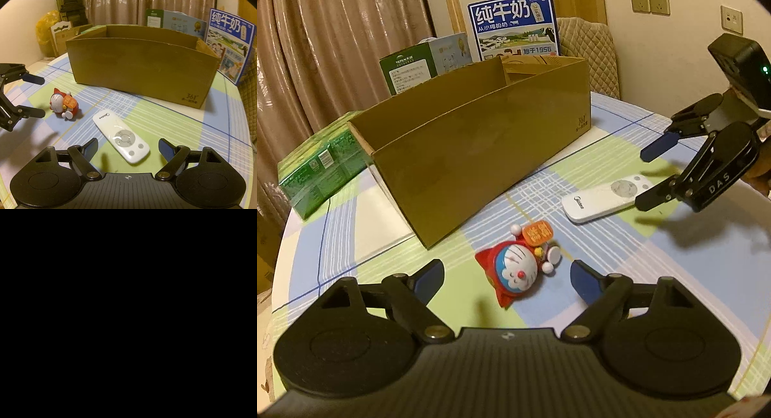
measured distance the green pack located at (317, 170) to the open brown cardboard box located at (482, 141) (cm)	35.5
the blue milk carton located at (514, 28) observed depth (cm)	51.8
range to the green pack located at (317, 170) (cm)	35.3
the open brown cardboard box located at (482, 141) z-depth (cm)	24.6
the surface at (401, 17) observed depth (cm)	98.4
